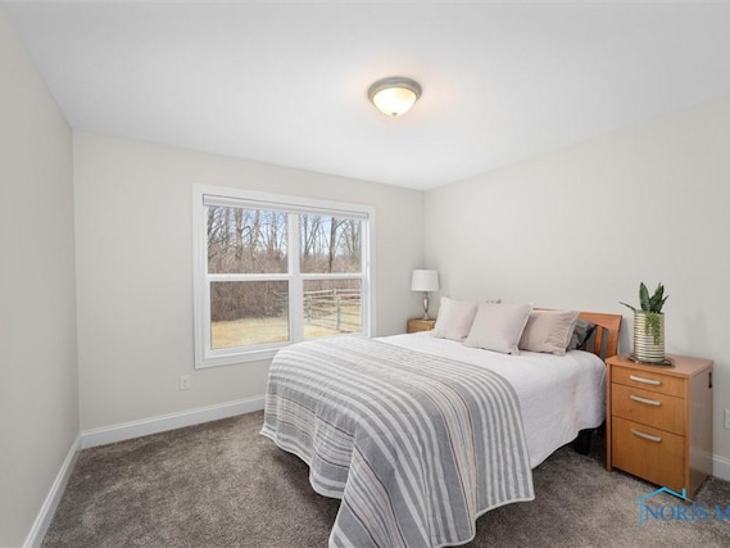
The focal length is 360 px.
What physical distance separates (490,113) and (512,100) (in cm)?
20

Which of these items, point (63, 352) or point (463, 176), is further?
point (463, 176)

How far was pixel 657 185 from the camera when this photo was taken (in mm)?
2565

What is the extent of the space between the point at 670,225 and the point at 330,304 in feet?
10.1

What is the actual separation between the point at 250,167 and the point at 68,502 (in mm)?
2791

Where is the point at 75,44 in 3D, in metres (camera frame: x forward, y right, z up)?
(1.75, -1.42, 1.12)

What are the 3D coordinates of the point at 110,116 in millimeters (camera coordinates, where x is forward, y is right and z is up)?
(2478, -1763, 1097)

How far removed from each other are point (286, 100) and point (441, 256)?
2710 millimetres

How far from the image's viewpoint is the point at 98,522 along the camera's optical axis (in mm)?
1872

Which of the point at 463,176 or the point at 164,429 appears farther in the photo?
the point at 463,176

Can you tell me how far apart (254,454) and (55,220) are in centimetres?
200

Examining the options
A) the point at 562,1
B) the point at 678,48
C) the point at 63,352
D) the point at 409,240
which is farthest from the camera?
the point at 409,240

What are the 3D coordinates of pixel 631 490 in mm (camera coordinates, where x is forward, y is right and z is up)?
(2104, 1572, -1276)

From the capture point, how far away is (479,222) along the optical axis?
3.94 m

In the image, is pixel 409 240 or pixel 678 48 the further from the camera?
pixel 409 240

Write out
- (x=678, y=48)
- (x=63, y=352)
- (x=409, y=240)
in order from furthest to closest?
(x=409, y=240)
(x=63, y=352)
(x=678, y=48)

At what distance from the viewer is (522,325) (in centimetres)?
274

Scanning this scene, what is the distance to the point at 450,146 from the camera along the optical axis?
313 cm

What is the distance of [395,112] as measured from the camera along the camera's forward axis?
220cm

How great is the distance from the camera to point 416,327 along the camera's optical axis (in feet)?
14.2

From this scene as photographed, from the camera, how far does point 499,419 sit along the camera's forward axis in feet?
6.12

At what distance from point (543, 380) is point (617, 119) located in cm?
198

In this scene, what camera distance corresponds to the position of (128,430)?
2.83 metres
